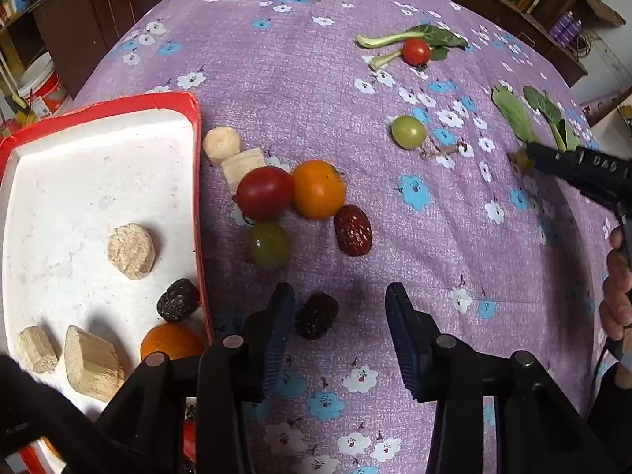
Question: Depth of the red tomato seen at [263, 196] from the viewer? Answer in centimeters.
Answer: 13.3 cm

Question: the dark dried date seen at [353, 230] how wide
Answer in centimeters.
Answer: 2.1 cm

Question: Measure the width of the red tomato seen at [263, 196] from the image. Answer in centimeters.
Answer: 2.9 cm

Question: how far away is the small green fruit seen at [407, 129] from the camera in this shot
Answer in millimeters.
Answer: 197 mm

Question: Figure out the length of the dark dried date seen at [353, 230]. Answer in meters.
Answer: 0.032 m

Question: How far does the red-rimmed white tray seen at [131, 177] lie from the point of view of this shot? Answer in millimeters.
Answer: 143 mm

